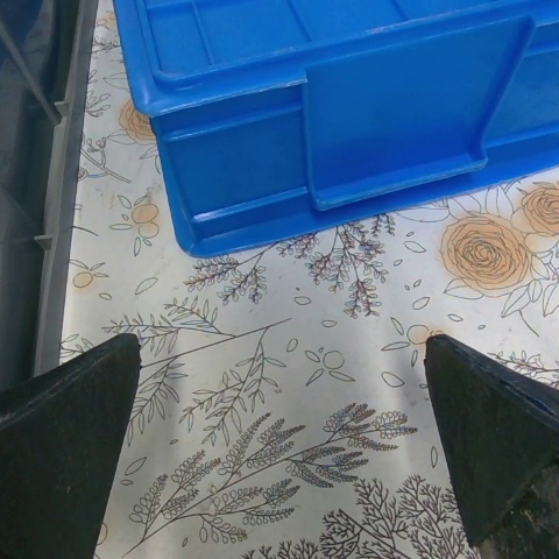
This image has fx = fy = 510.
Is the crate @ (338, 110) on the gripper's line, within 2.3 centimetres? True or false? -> False.
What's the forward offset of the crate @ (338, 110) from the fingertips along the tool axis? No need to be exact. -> 8 centimetres.
